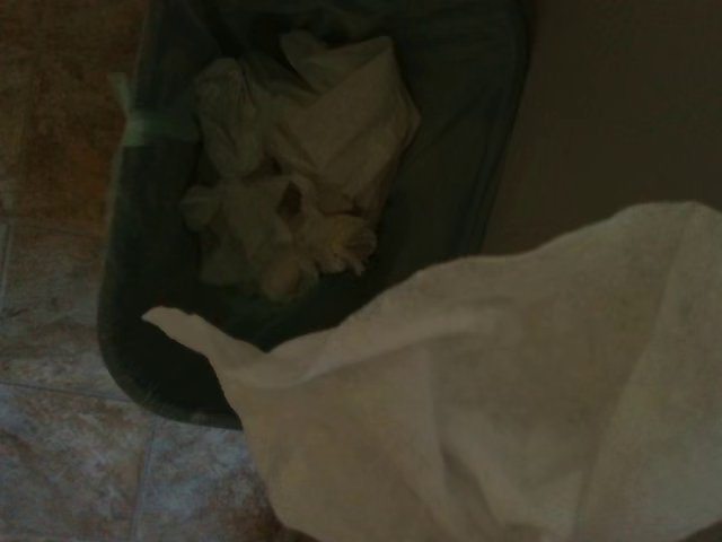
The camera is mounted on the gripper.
**Checking: how far is pixel (97, 490) from my camera right now? Answer in a sentence.**
It's roughly 90.5 cm from the lens.

**Checking: how far is the floor seen at (56, 419) from my camera right now? Answer in a sentence.**
The floor seen at (56, 419) sits about 87.7 cm away.

